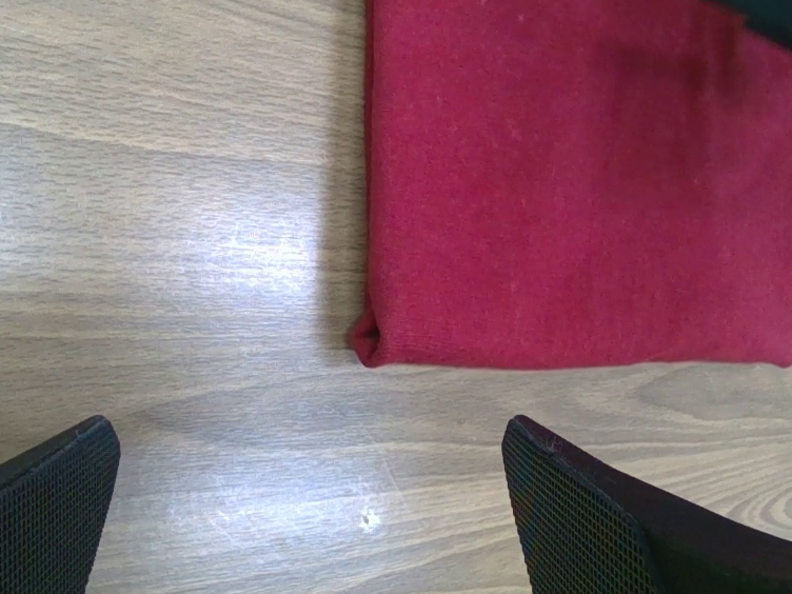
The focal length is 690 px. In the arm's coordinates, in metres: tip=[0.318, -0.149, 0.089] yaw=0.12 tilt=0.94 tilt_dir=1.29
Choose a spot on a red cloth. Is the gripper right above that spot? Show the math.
Red cloth: at (591, 123)
Where the gripper would land: (205, 401)
Error right in the picture ~ 0.149 m
Error up in the picture ~ 0.102 m
Picture right, in the arm's axes = (cos(yaw), sin(yaw)) = (cos(0.12), sin(0.12)) = (0.993, 0.120)
Picture up, in the arm's axes = (-sin(yaw), cos(yaw)) = (-0.120, 0.993)
Move = error right * picture right + error up * picture up = 0.149 * (0.993, 0.120) + 0.102 * (-0.120, 0.993) = (0.136, 0.119) m
Goal = tip + move = (0.318, -0.149) + (0.136, 0.119) = (0.454, -0.030) m
Length of the move = sqrt(0.136**2 + 0.119**2) = 0.181 m
Lined up (within 0.02 m)? 0.181 >= 0.02, so no
